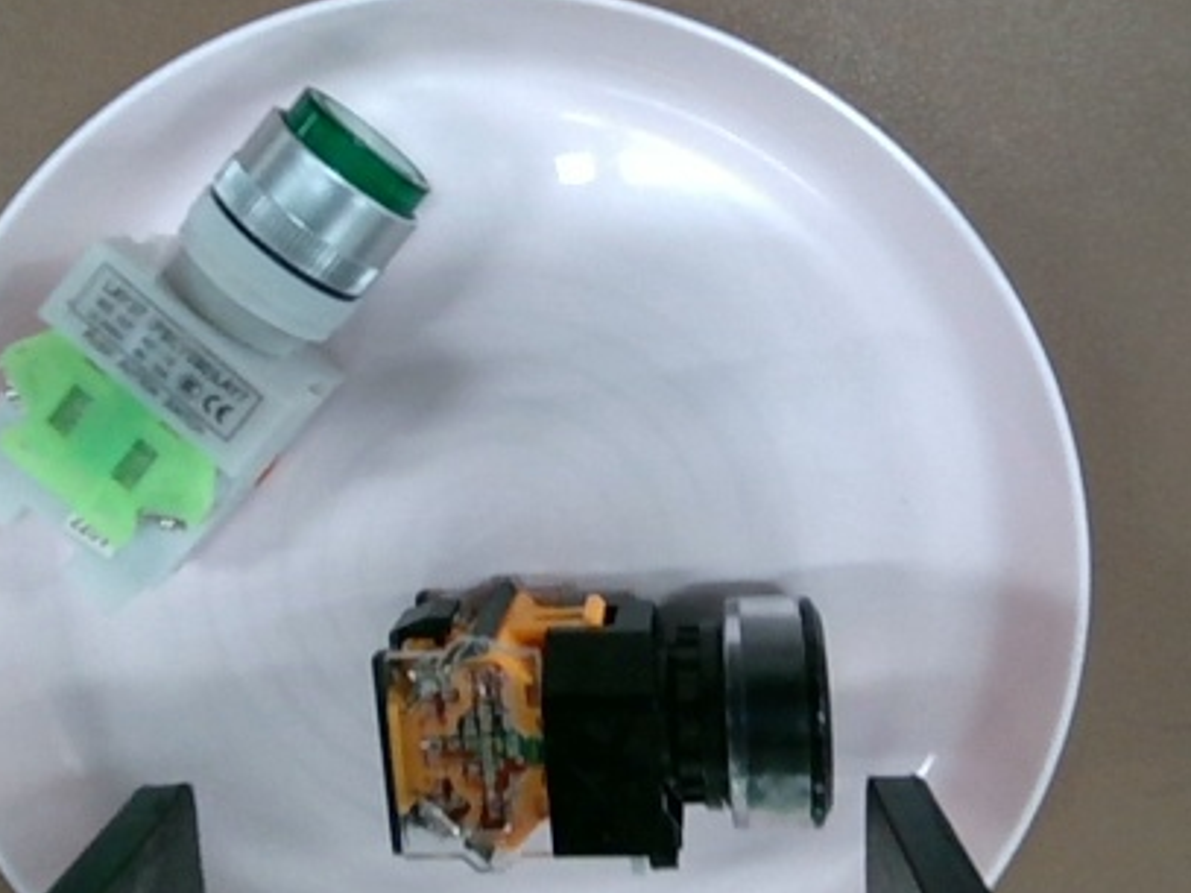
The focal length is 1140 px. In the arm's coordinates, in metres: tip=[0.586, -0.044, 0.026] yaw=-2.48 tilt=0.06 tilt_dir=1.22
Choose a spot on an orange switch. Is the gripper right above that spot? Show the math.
Orange switch: at (601, 724)
Where the gripper would land: (533, 789)
Offset right in the image ≈ 0.009 m
Offset up in the image ≈ 0.010 m
Image right, in the arm's axes = (cos(yaw), sin(yaw)) = (cos(-2.48), sin(-2.48)) = (-0.789, -0.614)
Image up, in the arm's axes = (-sin(yaw), cos(yaw)) = (0.614, -0.789)
Move = offset right × image right + offset up × image up = 0.009 × (-0.789, -0.614) + 0.010 × (0.614, -0.789) = (-0.001, -0.013) m
Goal = tip + move = (0.586, -0.044) + (-0.001, -0.013) = (0.585, -0.057) m
Distance to move = √((-0.001)² + (-0.013)²) = 0.013 m
Lined up (within 0.02 m)? 0.013 < 0.02, so yes
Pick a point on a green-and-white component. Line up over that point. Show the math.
Green-and-white component: at (206, 355)
Where the gripper would land: (533, 789)
Offset right in the image ≈ -0.045 m
Offset up in the image ≈ 0.064 m
Image right, in the arm's axes = (cos(yaw), sin(yaw)) = (cos(-2.48), sin(-2.48)) = (-0.789, -0.614)
Image up, in the arm's axes = (-sin(yaw), cos(yaw)) = (0.614, -0.789)
Move = offset right × image right + offset up × image up = -0.045 × (-0.789, -0.614) + 0.064 × (0.614, -0.789) = (0.075, -0.023) m
Goal = tip + move = (0.586, -0.044) + (0.075, -0.023) = (0.661, -0.067) m
Distance to move = √(0.075² + (-0.023)²) = 0.078 m
Lined up before the move (within 0.02 m)? 0.078 ≥ 0.02, so no
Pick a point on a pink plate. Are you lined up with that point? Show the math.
Pink plate: at (835, 355)
Where the gripper would land: (533, 789)
Offset right in the image ≈ 0.047 m
Offset up in the image ≈ 0.061 m
Image right, in the arm's axes = (cos(yaw), sin(yaw)) = (cos(-2.48), sin(-2.48)) = (-0.789, -0.614)
Image up, in the arm's axes = (-sin(yaw), cos(yaw)) = (0.614, -0.789)
Move = offset right × image right + offset up × image up = 0.047 × (-0.789, -0.614) + 0.061 × (0.614, -0.789) = (0.000, -0.077) m
Goal = tip + move = (0.586, -0.044) + (0.000, -0.077) = (0.586, -0.121) m
Distance to move = √(0.000² + (-0.077)²) = 0.077 m
Lined up (within 0.02 m)? 0.077 ≥ 0.02, so no
